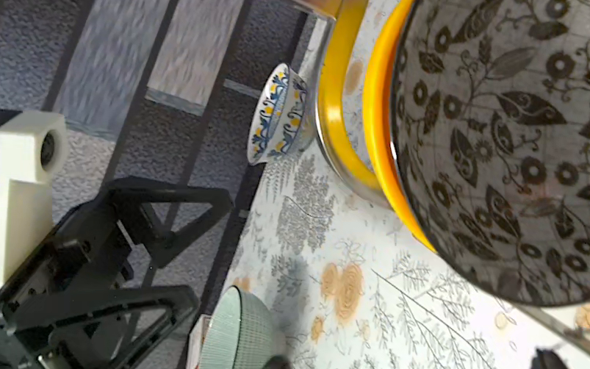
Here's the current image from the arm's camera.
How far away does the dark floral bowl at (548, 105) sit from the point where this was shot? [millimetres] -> It's about 179 mm away.
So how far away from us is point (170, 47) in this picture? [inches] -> It's about 28.6 in away.
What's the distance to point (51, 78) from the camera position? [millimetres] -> Maybe 700 mm.
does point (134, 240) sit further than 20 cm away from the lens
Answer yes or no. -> yes
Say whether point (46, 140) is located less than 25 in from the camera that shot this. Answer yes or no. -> yes
